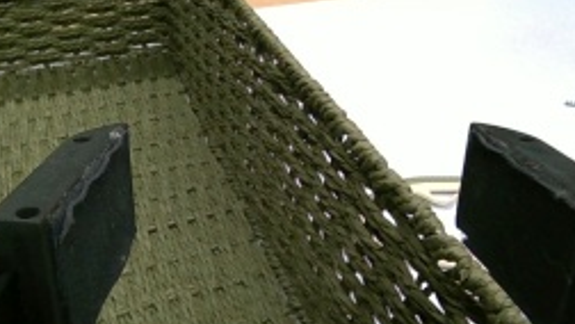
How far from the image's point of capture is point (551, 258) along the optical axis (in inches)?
3.35

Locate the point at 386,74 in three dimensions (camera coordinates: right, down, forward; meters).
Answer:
(0.087, -0.078, 0.440)

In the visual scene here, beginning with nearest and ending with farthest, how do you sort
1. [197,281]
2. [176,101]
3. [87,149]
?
[87,149] → [197,281] → [176,101]

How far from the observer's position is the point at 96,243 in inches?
3.40

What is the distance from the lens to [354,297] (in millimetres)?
194

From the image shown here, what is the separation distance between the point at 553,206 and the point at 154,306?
0.663ft

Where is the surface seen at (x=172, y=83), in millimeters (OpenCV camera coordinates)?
(-90, -62, 383)

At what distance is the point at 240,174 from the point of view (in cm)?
29.1

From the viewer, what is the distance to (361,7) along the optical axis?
21.27 inches

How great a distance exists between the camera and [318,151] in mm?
197

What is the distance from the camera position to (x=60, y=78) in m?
0.370

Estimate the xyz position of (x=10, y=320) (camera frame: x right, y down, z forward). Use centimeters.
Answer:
(-4.1, 2.3, 7.1)

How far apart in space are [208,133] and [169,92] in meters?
0.062

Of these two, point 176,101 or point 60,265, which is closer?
point 60,265

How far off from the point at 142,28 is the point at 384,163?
29.2 cm

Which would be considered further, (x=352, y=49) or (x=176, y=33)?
(x=352, y=49)

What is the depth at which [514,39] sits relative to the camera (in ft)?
1.699

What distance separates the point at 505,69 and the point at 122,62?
34.6 cm

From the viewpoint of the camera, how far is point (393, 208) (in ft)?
0.527

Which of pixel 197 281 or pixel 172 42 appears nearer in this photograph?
pixel 197 281

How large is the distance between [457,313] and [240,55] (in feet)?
0.543

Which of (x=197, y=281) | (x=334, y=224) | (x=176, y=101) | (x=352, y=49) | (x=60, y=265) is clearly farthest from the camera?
(x=352, y=49)

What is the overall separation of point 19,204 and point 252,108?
186mm
